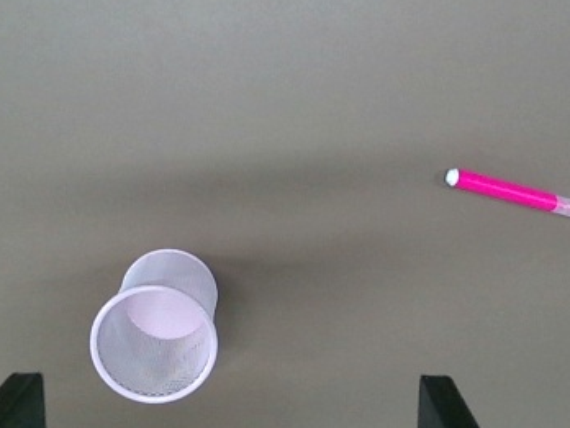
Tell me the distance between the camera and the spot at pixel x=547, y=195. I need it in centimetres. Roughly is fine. 54 centimetres
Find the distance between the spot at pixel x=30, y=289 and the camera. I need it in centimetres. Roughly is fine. 54 centimetres
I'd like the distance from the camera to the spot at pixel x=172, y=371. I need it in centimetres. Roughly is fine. 50 centimetres
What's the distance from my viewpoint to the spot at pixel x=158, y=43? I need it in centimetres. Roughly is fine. 50 centimetres
